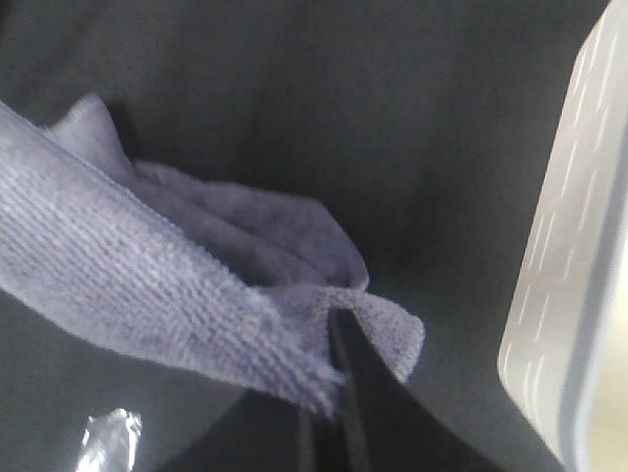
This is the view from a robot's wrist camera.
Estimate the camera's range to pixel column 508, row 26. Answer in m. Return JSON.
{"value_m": 0.453}
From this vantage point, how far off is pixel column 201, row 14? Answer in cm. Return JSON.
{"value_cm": 48.7}
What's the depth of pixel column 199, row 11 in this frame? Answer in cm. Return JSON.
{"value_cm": 48.7}
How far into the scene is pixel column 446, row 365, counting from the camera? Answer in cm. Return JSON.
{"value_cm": 42.2}
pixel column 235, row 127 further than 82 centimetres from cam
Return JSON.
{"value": false}
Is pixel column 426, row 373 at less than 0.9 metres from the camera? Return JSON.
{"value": true}
